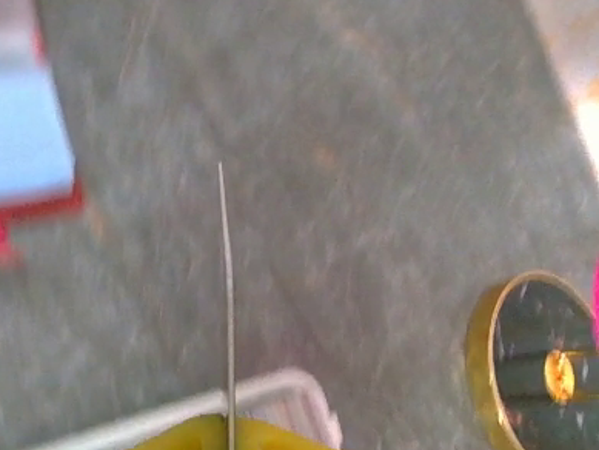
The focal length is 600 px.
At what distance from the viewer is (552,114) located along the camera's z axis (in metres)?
0.607

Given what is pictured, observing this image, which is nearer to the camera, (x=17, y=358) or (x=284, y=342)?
(x=17, y=358)

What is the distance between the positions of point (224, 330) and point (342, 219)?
0.121 meters

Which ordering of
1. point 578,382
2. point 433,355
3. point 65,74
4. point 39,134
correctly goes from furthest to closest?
point 578,382, point 433,355, point 65,74, point 39,134

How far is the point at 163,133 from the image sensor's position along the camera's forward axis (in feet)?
1.135

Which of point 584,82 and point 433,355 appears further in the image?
point 584,82

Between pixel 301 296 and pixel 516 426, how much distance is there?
0.594 feet

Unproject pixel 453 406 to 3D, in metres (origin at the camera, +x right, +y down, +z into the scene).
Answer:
(0.104, 0.124, 0.423)

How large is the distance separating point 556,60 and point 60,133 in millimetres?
534

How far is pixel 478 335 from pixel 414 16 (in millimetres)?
270

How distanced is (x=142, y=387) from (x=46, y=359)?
1.97 inches

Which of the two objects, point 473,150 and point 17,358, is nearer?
point 17,358

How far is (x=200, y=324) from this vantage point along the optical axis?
1.076 ft

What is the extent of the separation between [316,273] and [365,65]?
0.583 feet

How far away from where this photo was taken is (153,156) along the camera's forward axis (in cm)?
33.8

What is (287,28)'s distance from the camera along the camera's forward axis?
16.86 inches

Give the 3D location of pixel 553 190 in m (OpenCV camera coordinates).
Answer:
(0.230, -0.032, 0.572)

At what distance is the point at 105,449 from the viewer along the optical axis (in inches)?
9.51

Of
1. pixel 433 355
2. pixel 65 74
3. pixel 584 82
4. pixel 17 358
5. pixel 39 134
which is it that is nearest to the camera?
pixel 17 358

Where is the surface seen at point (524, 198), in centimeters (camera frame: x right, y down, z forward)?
(19.3, -2.3, 54.1)

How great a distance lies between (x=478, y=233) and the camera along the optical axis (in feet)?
1.608

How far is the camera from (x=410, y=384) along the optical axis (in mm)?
405

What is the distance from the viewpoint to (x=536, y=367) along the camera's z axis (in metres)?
0.455
